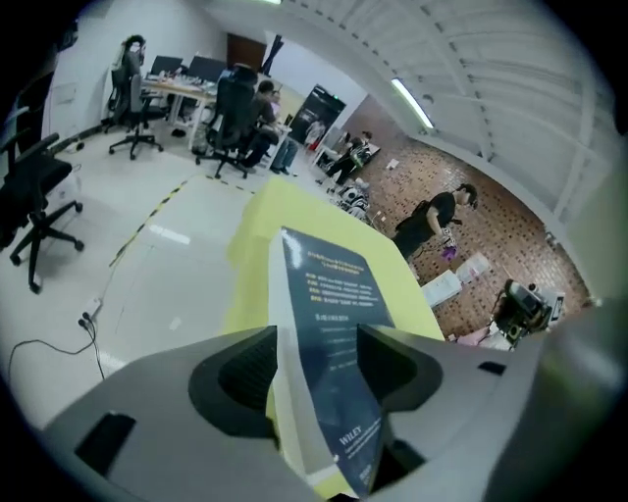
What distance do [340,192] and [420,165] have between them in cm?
203.5

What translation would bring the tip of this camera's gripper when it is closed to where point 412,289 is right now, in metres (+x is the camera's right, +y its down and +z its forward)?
(0.320, 0.069, 0.350)

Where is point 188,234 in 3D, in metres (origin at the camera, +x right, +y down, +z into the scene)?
(-0.908, -0.139, 0.855)

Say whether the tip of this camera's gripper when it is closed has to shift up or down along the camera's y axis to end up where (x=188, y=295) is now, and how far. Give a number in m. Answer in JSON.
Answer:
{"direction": "down", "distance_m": 0.177}

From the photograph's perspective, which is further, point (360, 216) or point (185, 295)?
point (360, 216)

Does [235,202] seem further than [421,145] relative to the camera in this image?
No

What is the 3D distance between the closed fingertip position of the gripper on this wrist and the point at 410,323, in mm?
342

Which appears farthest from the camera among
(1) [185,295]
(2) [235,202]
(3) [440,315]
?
(3) [440,315]

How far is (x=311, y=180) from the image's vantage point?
309.0cm

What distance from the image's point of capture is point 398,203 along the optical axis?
300.6 cm

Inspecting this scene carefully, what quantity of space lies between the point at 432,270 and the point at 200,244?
3036mm

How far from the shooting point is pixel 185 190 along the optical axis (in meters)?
1.03

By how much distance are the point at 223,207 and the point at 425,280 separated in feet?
9.86

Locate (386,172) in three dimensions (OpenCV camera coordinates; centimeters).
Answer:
(182.4, -221.4, 349.4)

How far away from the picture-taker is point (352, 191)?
11.520 ft

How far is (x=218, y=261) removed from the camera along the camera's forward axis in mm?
894

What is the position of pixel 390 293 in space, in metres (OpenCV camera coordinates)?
(0.188, 0.102, 0.361)

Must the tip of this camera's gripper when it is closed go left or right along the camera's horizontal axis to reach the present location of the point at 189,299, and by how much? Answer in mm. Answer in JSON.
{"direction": "left", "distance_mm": 717}

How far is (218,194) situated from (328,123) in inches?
316.75

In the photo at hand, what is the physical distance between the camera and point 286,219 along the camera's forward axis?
31.2 cm

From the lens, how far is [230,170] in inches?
60.83

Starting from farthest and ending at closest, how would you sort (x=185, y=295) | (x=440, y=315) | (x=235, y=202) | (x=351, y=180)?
(x=351, y=180) > (x=440, y=315) > (x=235, y=202) > (x=185, y=295)

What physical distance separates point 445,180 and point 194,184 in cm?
386.8

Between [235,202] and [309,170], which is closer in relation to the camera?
[235,202]

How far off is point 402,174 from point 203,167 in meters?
3.88

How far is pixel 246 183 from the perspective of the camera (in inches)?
62.56

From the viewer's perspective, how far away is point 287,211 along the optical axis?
0.33 metres
